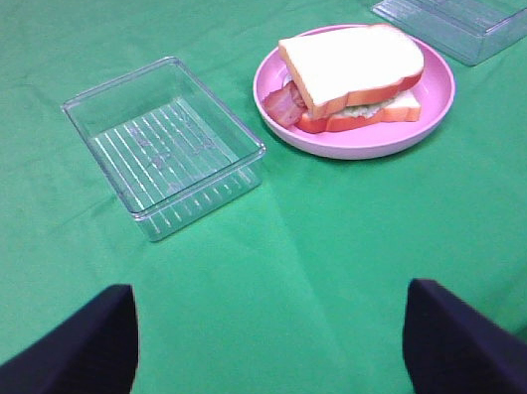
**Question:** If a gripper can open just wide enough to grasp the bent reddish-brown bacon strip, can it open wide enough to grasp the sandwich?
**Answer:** no

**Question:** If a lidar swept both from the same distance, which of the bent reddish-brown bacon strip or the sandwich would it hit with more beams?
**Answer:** the sandwich

